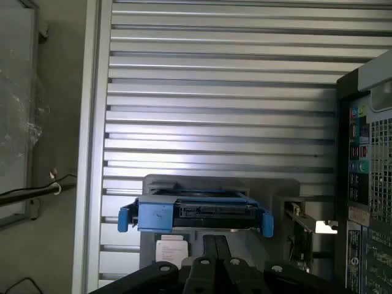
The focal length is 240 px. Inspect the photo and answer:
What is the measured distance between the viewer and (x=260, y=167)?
1.107 ft

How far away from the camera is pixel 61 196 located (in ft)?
3.918

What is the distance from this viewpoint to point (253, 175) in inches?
13.27

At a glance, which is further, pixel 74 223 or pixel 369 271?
pixel 74 223

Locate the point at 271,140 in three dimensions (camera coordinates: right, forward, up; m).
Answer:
(0.107, 0.339, 0.014)

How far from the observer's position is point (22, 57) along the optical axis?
3.719 ft

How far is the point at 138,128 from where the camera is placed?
1.132 ft

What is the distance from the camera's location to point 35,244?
1185 mm

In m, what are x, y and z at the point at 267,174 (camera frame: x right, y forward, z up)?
(0.101, 0.337, -0.034)

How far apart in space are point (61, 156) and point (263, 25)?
117.4 cm

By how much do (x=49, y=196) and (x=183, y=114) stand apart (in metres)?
1.149

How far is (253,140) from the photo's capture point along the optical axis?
0.339 m

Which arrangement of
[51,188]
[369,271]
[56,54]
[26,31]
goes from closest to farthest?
1. [369,271]
2. [51,188]
3. [26,31]
4. [56,54]

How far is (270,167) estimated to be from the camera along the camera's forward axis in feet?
1.107

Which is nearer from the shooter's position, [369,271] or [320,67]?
[369,271]

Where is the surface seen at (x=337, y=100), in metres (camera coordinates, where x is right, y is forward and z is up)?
(0.197, 0.333, 0.069)

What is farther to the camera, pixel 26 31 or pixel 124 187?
pixel 26 31

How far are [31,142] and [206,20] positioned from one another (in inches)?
42.04

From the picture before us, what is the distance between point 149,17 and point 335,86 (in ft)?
0.948

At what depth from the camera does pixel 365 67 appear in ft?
0.893

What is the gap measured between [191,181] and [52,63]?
1276 millimetres

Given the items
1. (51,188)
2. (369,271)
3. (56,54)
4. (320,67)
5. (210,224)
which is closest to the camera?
(210,224)

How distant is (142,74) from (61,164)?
3.479 ft
